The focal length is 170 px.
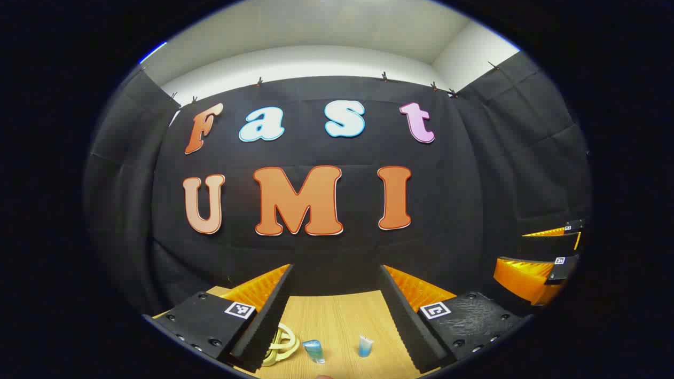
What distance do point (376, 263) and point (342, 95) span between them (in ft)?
3.48

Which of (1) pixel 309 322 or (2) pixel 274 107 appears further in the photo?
(2) pixel 274 107

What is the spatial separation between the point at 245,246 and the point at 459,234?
1.20 metres

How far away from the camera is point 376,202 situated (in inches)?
31.41

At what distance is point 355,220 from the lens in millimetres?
789

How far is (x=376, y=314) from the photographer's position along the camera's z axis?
1.836 feet

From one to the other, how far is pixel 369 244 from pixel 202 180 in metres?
1.00

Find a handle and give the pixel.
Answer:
(289, 344)

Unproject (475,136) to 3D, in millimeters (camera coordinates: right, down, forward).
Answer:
(921, -411, 806)

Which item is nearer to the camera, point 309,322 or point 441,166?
point 309,322

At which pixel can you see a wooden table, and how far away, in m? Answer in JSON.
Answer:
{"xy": [337, 318], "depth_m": 0.549}

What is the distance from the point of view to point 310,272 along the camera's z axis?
0.76m

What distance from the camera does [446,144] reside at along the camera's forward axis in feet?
2.81

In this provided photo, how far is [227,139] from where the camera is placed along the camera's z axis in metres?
0.80

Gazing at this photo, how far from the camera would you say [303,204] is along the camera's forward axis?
0.77m

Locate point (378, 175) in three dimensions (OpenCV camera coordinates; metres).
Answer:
(0.201, -0.076, 0.812)

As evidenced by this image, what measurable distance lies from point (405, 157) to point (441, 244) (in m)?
0.59

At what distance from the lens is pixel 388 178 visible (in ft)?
2.66
